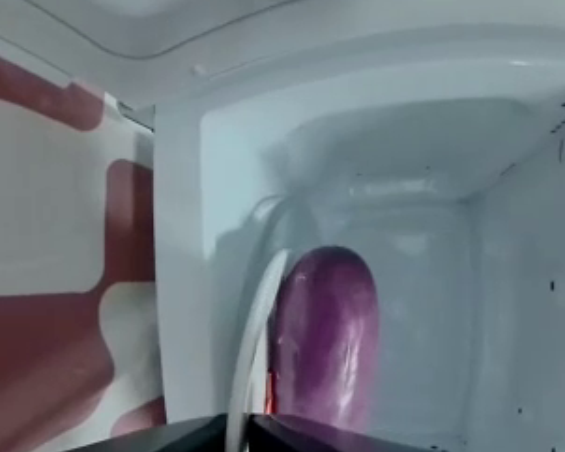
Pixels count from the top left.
How much farther from the viewer is the spot at <130, 268> than the spot at <180, 396> (cm)? Return JSON.
=> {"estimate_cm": 2.3}
What's the distance from my viewpoint to the purple eggplant at pixel <326, 333> (cm)? Return JSON.
=> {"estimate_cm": 10.7}
The spot at <83, 367> or the spot at <191, 99>, which one's closer? Return JSON.
=> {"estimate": "spot at <83, 367>"}
What's the z-distance of the spot at <208, 260> from the camera (cm)? Return JSON.
=> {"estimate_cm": 12.0}
Please report the distance between the lens and the spot at <324, 282>. Give it in cm. Return JSON.
=> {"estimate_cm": 11.1}
What's the z-distance of the spot at <352, 81> from the camera (cm)? Return JSON.
=> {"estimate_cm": 11.8}
